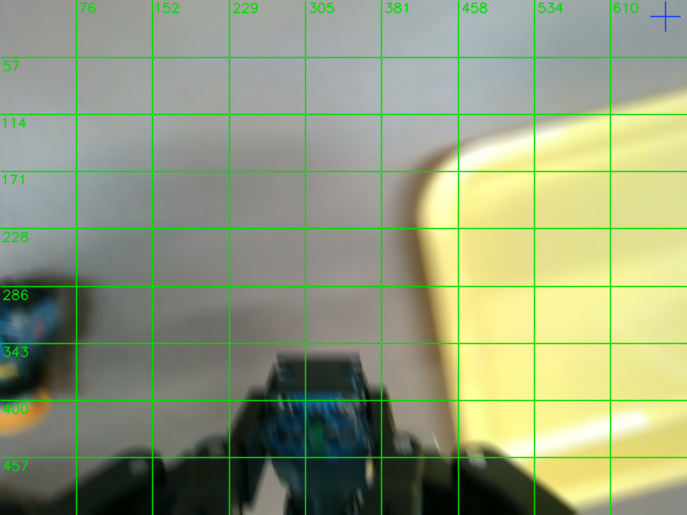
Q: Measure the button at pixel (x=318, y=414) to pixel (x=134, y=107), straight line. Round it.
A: 7 inches
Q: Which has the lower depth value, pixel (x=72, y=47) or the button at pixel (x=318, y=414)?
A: the button at pixel (x=318, y=414)
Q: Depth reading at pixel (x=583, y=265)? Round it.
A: 11 inches
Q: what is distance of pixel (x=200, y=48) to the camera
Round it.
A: 8 inches
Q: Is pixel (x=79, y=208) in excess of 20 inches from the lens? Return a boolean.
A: false
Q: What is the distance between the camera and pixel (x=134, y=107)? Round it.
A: 9 inches
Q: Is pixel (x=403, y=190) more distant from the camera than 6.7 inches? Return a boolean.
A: true
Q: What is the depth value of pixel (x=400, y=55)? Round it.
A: 9 inches
